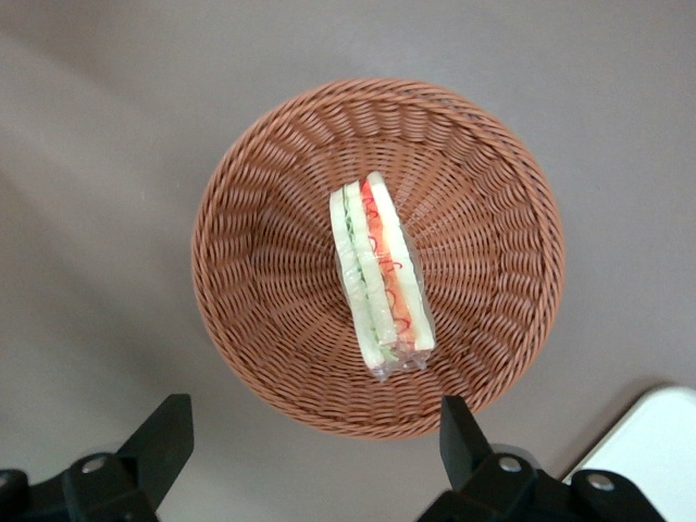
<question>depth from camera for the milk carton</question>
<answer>I can't spot any milk carton.</answer>
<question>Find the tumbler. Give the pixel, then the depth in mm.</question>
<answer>There isn't a tumbler in this view.</answer>
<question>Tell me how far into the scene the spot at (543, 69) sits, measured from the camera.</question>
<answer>~339 mm</answer>
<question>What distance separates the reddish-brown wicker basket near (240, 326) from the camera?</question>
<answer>~370 mm</answer>
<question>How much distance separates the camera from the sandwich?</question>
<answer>~288 mm</answer>
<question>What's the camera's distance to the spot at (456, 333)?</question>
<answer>~379 mm</answer>
